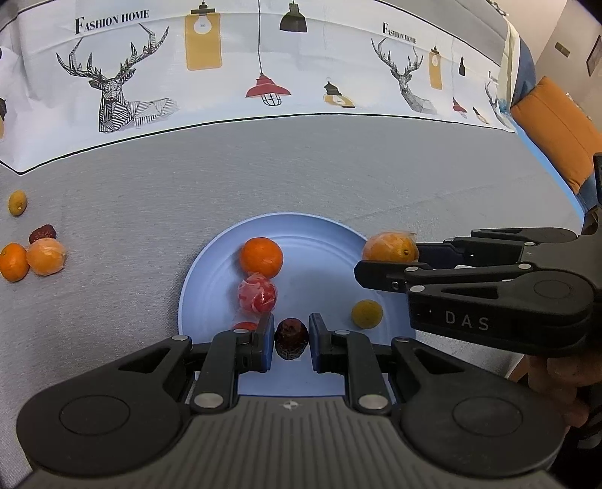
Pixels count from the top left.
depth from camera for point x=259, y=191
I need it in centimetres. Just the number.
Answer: 30.6
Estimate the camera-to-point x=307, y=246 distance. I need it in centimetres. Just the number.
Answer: 27.0
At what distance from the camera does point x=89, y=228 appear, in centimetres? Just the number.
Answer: 22.9
